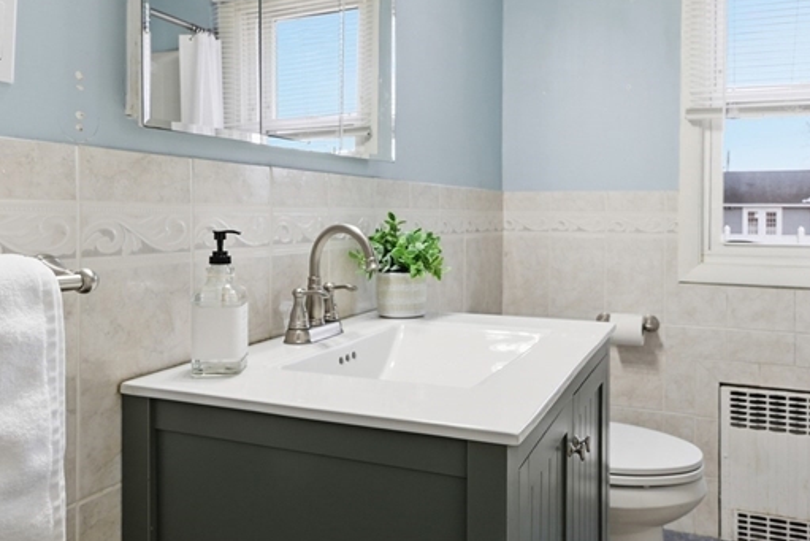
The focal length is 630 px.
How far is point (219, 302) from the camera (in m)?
0.940
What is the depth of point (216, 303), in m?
0.940
